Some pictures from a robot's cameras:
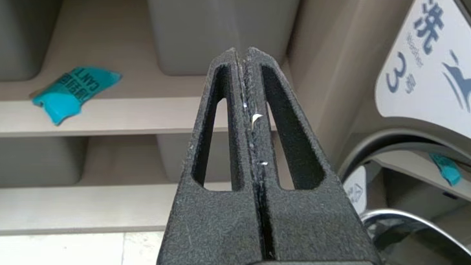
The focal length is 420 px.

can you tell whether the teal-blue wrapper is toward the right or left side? left
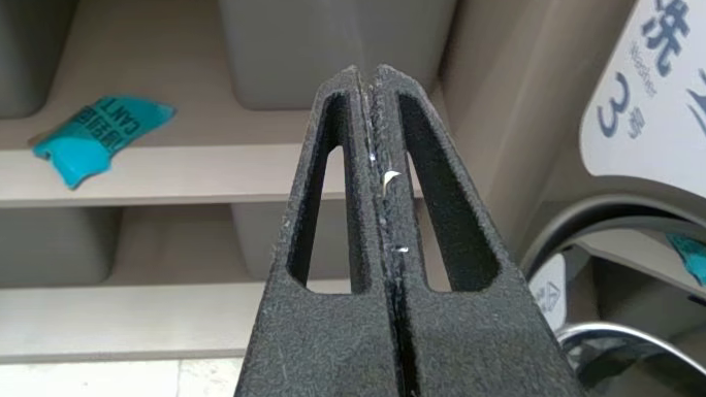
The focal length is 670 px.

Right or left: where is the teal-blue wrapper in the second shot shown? left
